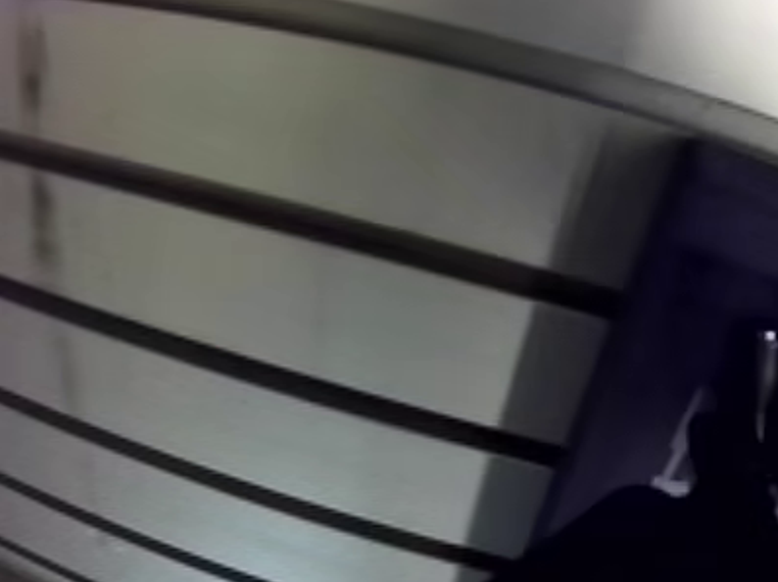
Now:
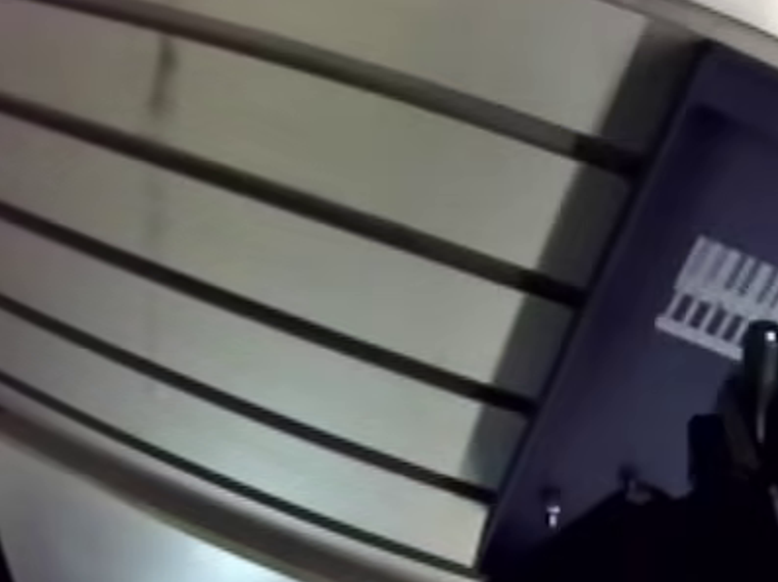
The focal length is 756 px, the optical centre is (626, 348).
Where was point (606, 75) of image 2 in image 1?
[560, 191]
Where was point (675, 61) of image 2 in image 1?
[654, 167]
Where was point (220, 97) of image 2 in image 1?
[106, 241]
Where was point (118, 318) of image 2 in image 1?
[56, 473]
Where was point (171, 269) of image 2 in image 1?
[98, 425]
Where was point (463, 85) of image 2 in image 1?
[378, 216]
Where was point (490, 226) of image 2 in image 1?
[438, 381]
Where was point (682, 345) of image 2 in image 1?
hidden
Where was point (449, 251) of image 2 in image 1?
[396, 407]
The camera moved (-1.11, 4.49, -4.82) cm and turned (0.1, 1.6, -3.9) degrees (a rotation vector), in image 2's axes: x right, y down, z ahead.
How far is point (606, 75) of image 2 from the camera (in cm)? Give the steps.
Match in image 1: (560, 191)
Lens distortion: too large to triangulate
Estimated depth ≈ 21.1 cm
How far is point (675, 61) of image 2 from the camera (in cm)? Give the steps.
Match in image 1: (654, 167)
Lens distortion: too large to triangulate
Estimated depth ≈ 20.9 cm
